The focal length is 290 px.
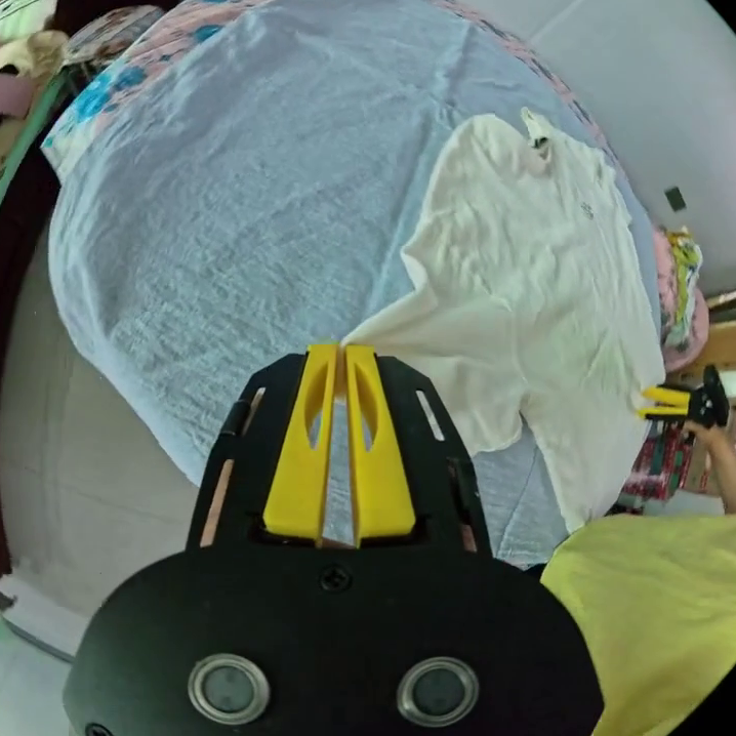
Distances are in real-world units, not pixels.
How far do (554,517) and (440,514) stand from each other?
582 millimetres

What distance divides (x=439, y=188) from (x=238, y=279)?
11.15 inches

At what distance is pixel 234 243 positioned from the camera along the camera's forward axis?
25.0 centimetres

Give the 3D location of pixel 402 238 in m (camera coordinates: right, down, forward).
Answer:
(0.043, -0.153, 0.324)

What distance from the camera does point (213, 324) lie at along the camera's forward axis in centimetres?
24.5

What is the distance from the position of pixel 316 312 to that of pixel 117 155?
280 mm

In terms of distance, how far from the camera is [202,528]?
5.6cm

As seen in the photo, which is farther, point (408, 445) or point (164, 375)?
point (164, 375)

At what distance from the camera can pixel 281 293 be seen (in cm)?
27.1

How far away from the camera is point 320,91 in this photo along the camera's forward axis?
11.03 inches

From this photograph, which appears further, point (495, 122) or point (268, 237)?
point (495, 122)

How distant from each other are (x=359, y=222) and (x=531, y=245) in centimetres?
30.8

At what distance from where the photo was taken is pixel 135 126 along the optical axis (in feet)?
0.579

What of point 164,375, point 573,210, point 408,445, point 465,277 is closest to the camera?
point 408,445

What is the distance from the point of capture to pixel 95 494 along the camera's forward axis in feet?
2.764

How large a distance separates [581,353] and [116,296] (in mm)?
704

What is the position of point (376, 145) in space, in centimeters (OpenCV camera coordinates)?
(1.9, -29.0, 31.3)

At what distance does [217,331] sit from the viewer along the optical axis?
24.7 centimetres

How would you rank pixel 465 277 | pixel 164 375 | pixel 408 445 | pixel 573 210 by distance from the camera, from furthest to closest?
1. pixel 573 210
2. pixel 465 277
3. pixel 164 375
4. pixel 408 445

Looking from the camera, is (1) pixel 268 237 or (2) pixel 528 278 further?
(2) pixel 528 278

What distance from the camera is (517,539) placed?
0.410 m

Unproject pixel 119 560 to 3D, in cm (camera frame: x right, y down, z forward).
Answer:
(-113.5, 94.5, 85.9)

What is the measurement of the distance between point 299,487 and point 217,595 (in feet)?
0.107
